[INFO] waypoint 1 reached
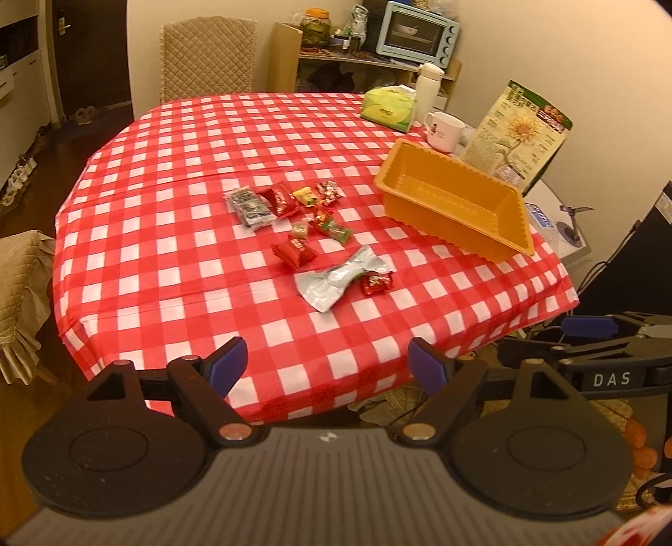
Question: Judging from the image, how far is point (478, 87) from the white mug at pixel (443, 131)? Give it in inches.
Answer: roughly 38.4 inches

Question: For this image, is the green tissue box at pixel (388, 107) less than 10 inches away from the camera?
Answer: no

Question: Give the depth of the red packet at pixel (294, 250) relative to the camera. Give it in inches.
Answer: roughly 15.1 inches

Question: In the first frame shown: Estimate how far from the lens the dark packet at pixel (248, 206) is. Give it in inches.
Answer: roughly 17.3 inches

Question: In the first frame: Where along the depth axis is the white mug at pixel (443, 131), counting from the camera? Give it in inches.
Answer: roughly 27.4 inches

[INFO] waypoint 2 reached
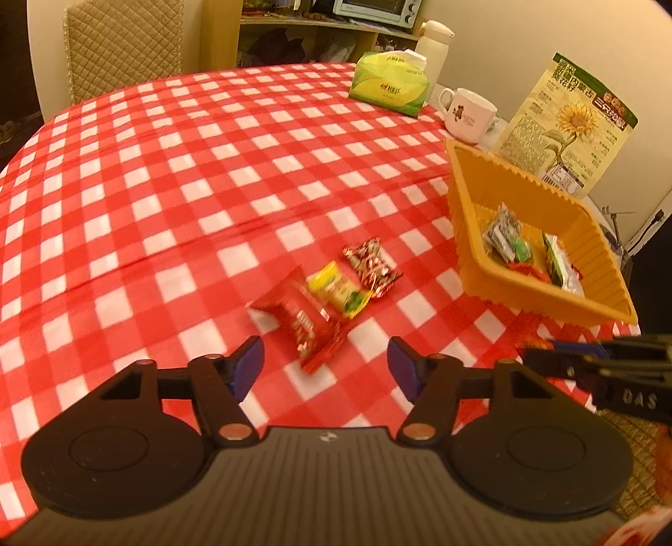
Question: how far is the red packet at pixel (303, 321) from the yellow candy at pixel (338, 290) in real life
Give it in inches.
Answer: roughly 2.0 inches

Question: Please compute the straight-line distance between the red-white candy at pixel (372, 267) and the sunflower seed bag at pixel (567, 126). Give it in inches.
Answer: roughly 18.6 inches

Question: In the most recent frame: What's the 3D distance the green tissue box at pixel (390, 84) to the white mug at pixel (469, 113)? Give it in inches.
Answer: roughly 5.9 inches

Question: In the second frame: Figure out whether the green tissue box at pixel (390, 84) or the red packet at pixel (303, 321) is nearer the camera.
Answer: the red packet

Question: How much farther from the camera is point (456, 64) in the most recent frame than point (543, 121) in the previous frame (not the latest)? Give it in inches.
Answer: 22.9 inches

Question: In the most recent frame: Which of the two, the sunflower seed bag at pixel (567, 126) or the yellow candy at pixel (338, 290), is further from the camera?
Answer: the sunflower seed bag

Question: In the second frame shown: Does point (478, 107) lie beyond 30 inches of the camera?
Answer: no

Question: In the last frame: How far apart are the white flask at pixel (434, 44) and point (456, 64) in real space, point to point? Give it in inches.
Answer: roughly 32.5 inches

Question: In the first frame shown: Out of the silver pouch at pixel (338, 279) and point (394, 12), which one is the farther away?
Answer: point (394, 12)

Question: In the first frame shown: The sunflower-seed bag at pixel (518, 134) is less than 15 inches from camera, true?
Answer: no

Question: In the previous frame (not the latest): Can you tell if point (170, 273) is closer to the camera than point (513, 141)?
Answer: yes

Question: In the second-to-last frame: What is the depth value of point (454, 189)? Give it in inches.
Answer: roughly 23.3 inches

